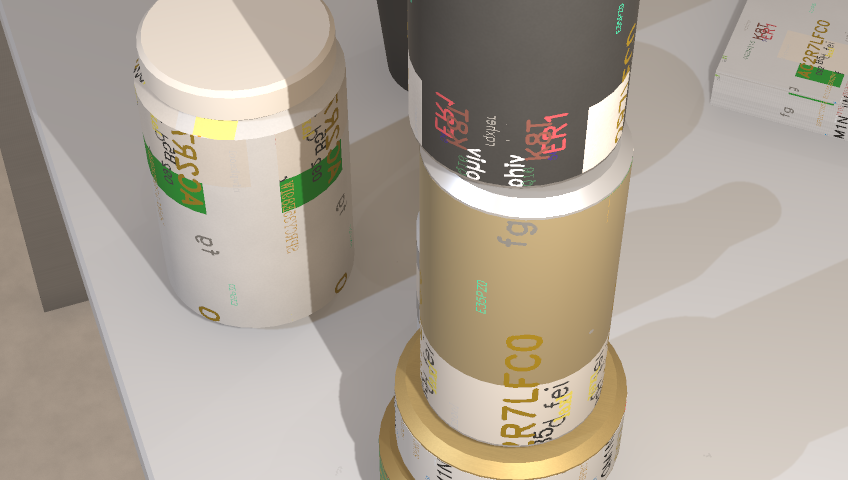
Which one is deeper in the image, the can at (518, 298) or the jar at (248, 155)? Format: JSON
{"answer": "jar"}
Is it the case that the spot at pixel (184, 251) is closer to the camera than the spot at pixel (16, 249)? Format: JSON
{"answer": true}
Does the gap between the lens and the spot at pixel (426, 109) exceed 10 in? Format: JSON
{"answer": true}
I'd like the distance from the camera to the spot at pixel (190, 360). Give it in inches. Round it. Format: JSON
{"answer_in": 26}
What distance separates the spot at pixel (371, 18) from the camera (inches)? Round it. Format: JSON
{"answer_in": 33}
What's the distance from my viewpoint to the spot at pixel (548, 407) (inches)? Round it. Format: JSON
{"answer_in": 21}
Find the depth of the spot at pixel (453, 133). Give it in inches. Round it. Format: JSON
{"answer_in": 18}
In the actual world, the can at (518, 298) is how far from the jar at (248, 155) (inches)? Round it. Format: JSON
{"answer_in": 6}
